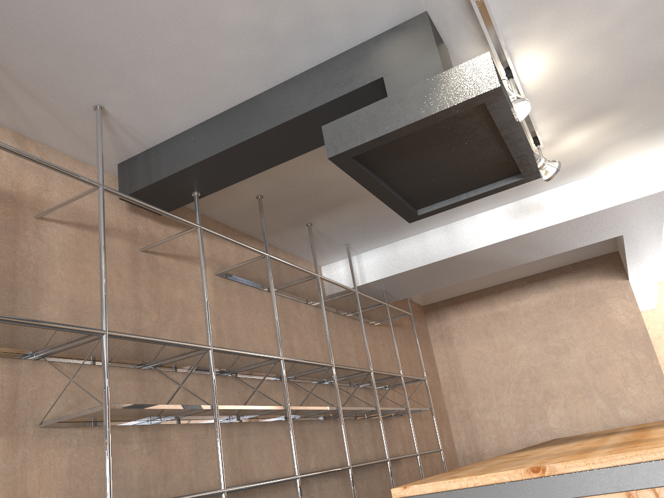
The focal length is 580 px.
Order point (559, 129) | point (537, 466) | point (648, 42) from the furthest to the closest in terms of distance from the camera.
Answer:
point (559, 129) > point (648, 42) > point (537, 466)

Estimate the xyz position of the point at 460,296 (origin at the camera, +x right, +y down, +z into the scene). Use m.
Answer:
(1.47, 0.56, 6.56)

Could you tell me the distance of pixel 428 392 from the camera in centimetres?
481

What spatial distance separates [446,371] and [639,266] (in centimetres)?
226

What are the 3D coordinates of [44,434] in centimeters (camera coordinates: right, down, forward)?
(-103, 67, 207)

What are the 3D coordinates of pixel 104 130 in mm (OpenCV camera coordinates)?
(-968, -502, 2450)

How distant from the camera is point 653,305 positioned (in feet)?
24.4

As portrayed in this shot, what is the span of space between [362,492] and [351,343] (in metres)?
1.13

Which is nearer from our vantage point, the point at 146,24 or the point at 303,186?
the point at 146,24

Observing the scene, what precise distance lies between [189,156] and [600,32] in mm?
1811

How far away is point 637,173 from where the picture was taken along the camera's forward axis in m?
3.65

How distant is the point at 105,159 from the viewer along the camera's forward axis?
8.72ft

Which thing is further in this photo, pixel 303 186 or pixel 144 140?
pixel 303 186

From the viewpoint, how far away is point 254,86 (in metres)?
2.35

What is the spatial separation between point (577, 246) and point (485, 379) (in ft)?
7.64

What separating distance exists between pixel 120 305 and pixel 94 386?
1.31 ft

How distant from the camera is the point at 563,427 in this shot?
5.74m

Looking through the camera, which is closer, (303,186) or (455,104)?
(455,104)

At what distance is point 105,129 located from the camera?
2.45 metres

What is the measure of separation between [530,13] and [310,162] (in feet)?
4.14

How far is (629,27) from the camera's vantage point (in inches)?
94.3

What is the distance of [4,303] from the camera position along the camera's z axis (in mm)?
2085

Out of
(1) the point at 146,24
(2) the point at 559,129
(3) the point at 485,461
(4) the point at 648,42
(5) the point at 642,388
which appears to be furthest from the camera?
(5) the point at 642,388
